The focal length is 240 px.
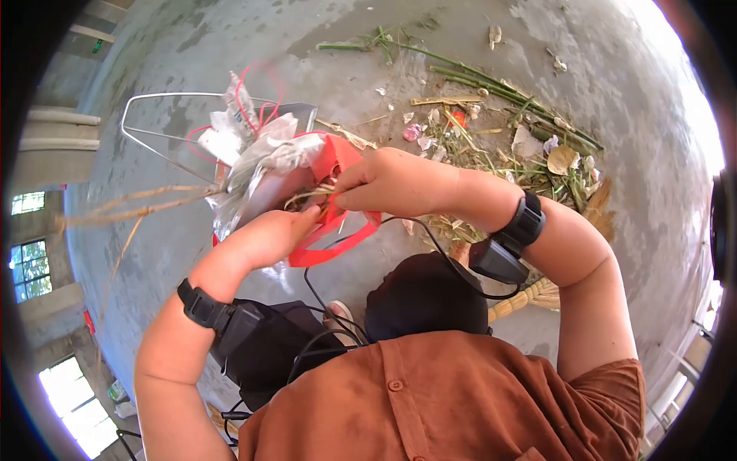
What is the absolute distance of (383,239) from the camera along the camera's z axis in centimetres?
70.6

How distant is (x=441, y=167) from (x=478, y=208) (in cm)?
5.2

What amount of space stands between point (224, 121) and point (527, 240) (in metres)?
0.422

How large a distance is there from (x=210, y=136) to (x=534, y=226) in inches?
14.57

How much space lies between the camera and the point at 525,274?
0.206 meters

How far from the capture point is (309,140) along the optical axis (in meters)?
0.294

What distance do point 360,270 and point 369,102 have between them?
52.3 cm

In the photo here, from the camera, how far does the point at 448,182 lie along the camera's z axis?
201 millimetres

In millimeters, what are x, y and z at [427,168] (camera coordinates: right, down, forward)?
(53, -54, 208)

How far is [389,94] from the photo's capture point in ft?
2.109

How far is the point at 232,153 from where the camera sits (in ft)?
0.869

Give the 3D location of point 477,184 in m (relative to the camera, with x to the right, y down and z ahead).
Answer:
(0.098, -0.040, 0.197)

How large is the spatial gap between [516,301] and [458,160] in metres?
0.471

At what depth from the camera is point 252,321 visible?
21.9cm

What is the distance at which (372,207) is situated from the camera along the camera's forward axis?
9.02 inches

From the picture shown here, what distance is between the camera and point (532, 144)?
0.578 m

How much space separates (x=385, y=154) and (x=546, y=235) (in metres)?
0.181

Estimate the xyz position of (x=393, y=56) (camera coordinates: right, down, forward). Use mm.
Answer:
(77, -553, 611)
